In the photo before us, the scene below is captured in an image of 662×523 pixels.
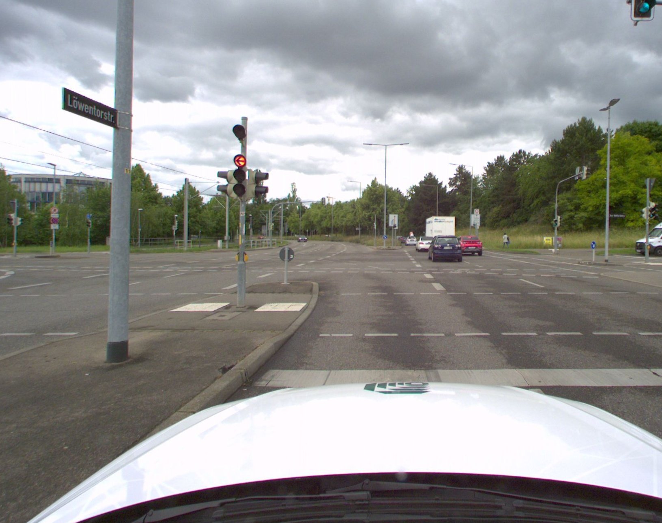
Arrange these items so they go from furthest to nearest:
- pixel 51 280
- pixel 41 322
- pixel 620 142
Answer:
pixel 620 142, pixel 51 280, pixel 41 322

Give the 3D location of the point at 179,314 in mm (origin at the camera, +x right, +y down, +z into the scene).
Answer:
(-2754, 960, 8044)

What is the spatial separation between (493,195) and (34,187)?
82275 mm

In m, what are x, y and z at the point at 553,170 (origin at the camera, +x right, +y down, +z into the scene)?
(30.19, -12.00, 48.90)

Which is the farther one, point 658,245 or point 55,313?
point 658,245

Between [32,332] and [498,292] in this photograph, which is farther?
[498,292]

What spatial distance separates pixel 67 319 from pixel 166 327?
242 cm

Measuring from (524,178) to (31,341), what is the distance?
62389 millimetres

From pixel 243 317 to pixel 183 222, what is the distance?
69460mm

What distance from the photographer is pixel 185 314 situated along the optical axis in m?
8.09

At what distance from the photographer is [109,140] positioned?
4.50 meters

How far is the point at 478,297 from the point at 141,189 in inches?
2631

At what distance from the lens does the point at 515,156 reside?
64807mm

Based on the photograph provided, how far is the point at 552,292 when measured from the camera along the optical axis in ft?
31.2

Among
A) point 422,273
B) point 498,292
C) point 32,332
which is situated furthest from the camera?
point 422,273

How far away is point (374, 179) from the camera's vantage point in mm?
62642

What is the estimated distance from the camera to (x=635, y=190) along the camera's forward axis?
38.7 meters

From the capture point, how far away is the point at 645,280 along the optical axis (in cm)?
1110

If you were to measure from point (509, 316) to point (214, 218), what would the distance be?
79.5 meters

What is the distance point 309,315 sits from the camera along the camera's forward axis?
755 cm

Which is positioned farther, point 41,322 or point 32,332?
point 41,322

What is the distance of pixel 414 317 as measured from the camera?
706 centimetres

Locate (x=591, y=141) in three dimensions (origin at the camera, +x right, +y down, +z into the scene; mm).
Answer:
(33464, -15082, 45367)
